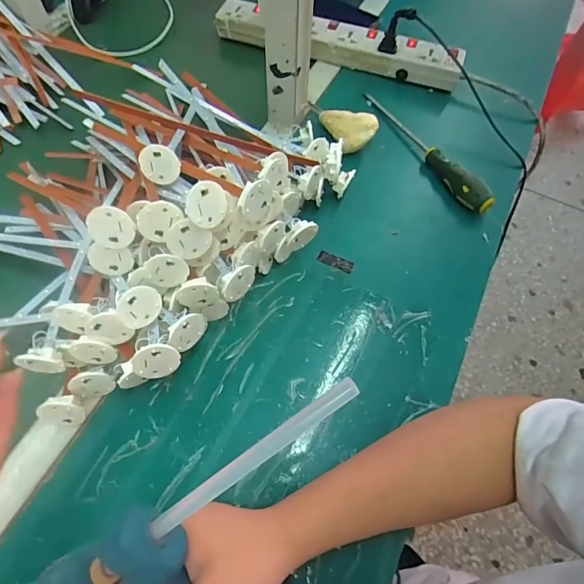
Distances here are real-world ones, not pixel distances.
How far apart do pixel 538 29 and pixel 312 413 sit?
1.050 metres

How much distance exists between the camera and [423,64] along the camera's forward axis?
1.983ft

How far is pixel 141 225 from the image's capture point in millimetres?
351

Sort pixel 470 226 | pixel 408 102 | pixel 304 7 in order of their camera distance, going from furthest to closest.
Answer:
pixel 408 102, pixel 470 226, pixel 304 7

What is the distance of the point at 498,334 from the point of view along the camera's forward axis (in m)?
1.270

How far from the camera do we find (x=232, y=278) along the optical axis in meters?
0.371

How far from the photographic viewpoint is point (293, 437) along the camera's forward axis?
0.745 feet

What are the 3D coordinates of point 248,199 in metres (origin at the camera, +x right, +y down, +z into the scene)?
(-0.038, -0.080, 0.358)

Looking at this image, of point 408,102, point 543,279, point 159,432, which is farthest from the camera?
point 543,279

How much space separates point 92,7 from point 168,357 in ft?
2.241

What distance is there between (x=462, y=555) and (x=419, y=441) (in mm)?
923

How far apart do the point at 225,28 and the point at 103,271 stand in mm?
507

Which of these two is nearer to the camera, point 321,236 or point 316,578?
point 316,578

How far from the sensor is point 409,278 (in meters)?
0.474

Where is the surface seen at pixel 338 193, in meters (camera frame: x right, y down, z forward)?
(0.057, -0.121, 0.503)

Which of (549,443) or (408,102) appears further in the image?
(408,102)

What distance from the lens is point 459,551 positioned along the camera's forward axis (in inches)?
39.74

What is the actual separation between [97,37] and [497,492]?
0.842 m

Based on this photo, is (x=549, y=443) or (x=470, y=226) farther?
(x=470, y=226)

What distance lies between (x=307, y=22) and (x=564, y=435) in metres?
0.468

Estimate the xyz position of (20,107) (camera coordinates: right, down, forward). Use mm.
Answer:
(-371, -252, 559)

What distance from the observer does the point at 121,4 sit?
727 mm

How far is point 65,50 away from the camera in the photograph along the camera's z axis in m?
0.632
